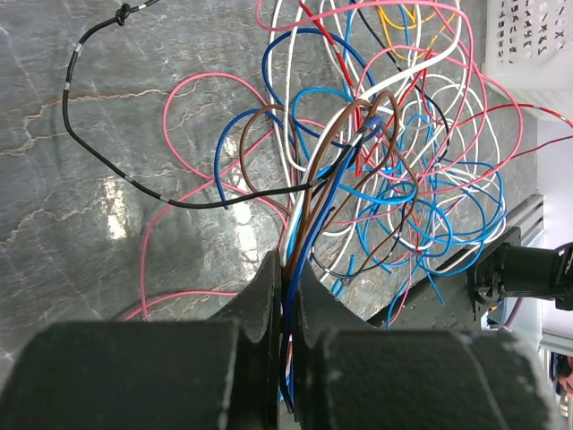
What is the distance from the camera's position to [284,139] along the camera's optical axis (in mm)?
191

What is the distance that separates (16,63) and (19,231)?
0.175 feet

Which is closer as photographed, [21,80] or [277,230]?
[21,80]

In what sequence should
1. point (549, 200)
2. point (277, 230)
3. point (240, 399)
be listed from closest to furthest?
point (240, 399) < point (277, 230) < point (549, 200)

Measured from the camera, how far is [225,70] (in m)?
0.16

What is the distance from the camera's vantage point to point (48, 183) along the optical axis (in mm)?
117

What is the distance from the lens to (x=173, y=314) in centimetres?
15.1

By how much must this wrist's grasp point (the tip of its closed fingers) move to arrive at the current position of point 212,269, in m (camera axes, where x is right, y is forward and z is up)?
(-0.035, 0.014, -0.006)

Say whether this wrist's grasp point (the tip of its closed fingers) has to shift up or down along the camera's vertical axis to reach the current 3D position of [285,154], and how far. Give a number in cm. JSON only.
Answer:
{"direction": "up", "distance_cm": 5.3}

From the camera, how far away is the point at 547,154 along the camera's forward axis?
0.64 m

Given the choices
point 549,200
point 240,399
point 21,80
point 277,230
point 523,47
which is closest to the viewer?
point 240,399

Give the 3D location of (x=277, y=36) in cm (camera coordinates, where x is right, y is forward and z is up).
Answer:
(-0.7, 18.3, 9.5)

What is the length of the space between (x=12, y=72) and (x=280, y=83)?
0.380 ft

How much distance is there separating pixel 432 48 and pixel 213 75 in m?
0.24

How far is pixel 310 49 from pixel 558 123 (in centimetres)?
62.3

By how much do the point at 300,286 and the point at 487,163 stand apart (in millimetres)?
417

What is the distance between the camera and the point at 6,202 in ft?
0.36

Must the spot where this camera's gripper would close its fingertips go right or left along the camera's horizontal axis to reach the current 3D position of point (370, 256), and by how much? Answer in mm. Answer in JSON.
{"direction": "right", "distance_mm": 58}

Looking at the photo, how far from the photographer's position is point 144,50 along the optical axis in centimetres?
13.7

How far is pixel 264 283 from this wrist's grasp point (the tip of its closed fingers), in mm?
45

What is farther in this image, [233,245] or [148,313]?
[233,245]

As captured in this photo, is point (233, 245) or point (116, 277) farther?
point (233, 245)

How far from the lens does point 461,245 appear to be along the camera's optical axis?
1.253ft

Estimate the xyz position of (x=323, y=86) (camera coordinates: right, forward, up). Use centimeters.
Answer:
(1.9, 21.1, 7.8)

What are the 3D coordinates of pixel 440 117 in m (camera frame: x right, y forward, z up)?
(0.140, 0.326, 0.092)

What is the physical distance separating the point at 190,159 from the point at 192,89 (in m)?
0.03

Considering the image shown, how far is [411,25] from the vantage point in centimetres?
28.0
